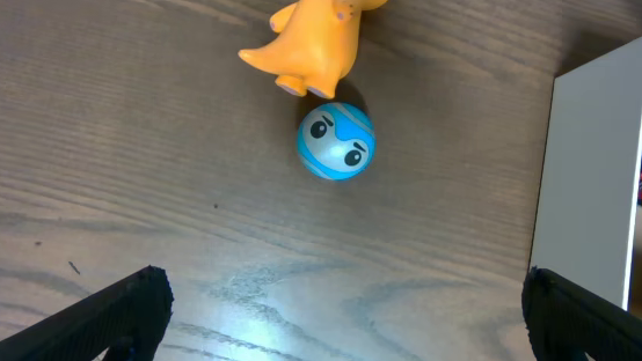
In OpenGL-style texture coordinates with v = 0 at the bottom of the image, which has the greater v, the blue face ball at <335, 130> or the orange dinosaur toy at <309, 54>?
The orange dinosaur toy
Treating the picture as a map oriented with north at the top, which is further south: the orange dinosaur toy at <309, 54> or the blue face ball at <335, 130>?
The blue face ball
